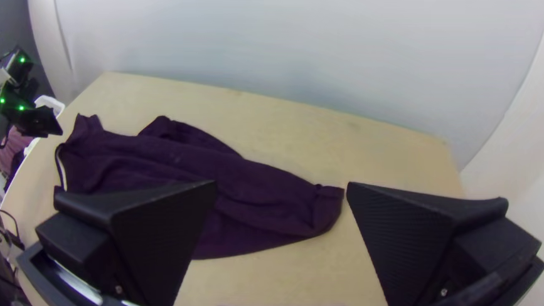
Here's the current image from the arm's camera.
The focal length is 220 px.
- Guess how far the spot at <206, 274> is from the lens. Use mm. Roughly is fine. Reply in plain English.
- 268 mm from the camera.
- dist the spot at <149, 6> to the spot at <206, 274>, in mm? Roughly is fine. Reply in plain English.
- About 645 mm, straight-line.
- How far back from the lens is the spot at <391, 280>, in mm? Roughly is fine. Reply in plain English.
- Estimated at 65 mm.
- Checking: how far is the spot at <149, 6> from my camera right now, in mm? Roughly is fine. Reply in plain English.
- Its depth is about 423 mm.
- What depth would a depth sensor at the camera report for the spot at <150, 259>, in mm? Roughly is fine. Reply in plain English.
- About 57 mm.
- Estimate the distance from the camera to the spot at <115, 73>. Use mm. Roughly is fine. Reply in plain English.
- I'd estimate 610 mm.
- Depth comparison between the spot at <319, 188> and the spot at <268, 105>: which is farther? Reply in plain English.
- The more distant is the spot at <268, 105>.
